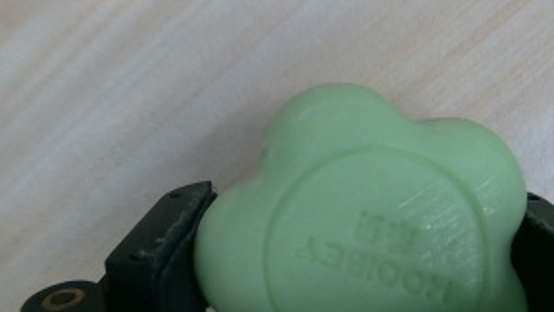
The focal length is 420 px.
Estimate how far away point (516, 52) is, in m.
0.115
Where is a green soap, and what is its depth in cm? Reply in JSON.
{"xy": [352, 247], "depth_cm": 7.0}
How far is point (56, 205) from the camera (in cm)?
11.5
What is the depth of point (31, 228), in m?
0.115
